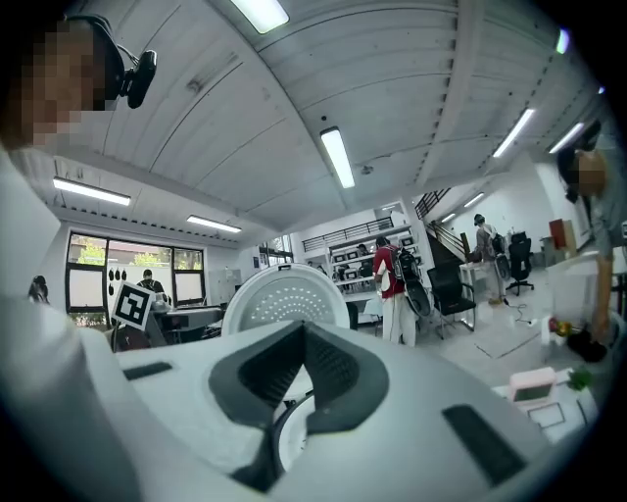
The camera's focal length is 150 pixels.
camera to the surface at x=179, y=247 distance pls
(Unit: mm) I'd estimate 3387 mm.
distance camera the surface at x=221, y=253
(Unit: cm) Maybe 432.3 cm.
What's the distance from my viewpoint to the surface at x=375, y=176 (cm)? Somewhere near 258.5 cm.
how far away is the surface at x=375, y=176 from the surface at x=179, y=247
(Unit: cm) Around 510.5 cm.
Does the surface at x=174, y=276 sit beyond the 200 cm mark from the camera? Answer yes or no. Yes
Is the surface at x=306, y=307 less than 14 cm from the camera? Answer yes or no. No
